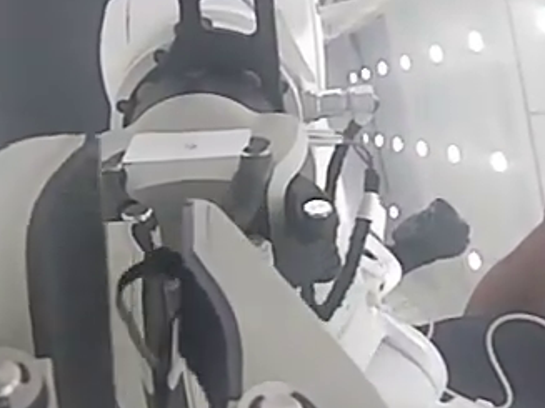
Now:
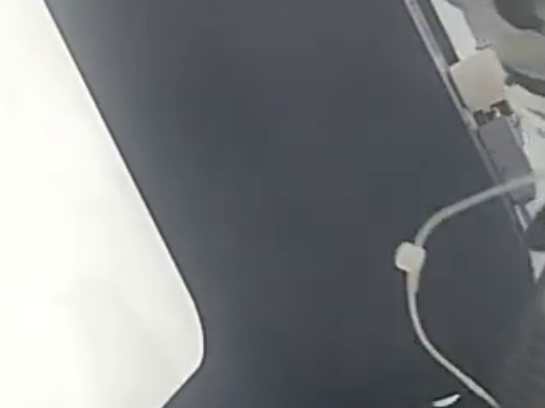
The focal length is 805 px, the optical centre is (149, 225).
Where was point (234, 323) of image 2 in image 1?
out of view
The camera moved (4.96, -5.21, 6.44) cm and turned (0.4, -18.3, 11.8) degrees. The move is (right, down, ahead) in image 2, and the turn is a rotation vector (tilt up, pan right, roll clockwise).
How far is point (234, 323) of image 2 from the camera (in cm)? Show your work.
In image 1: out of view, so can't triangulate
Depth ≈ 95.5 cm
